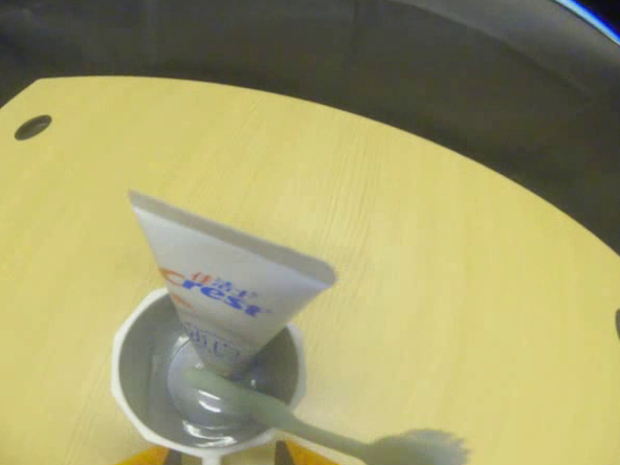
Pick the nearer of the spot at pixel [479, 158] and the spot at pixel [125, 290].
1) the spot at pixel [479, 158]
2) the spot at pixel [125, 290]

2

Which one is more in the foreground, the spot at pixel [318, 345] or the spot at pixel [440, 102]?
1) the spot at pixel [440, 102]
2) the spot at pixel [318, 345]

2

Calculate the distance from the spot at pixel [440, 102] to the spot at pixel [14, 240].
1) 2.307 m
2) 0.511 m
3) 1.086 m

2

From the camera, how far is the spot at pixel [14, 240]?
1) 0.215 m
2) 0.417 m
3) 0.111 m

1

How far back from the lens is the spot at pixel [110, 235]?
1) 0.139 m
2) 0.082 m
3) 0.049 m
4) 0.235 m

4

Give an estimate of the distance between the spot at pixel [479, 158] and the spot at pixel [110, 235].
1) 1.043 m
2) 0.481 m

2

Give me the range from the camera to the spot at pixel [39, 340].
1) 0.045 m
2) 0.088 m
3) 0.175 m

3

